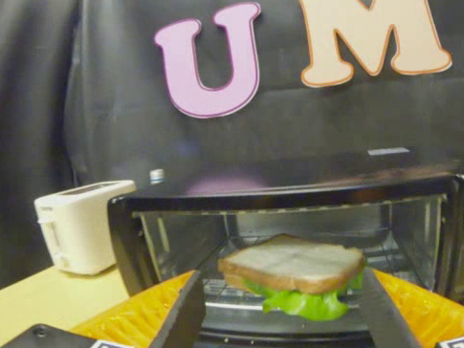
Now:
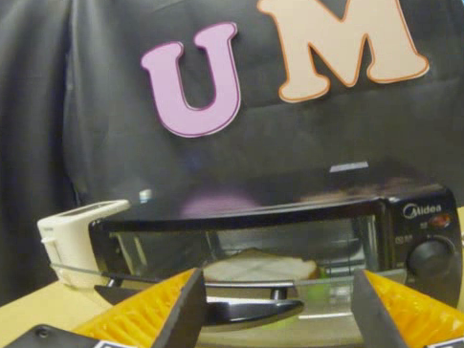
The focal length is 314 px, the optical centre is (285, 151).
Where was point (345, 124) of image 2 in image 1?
[366, 113]
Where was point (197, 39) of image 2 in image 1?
[217, 18]
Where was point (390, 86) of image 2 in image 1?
[413, 78]
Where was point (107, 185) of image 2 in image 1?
[109, 165]
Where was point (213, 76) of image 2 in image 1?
[232, 56]
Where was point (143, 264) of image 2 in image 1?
[165, 250]
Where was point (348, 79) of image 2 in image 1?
[372, 68]
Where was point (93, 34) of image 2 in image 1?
[104, 9]
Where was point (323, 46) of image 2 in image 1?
[349, 33]
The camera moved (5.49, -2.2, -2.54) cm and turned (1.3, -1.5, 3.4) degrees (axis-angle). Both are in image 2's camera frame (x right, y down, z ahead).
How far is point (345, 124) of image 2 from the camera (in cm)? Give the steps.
In image 1: (366, 113)
Lens distortion: too large to triangulate
Depth ≈ 69.5 cm
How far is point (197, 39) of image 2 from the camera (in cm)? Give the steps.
In image 1: (217, 18)
Lens distortion: too large to triangulate
Depth ≈ 74.6 cm
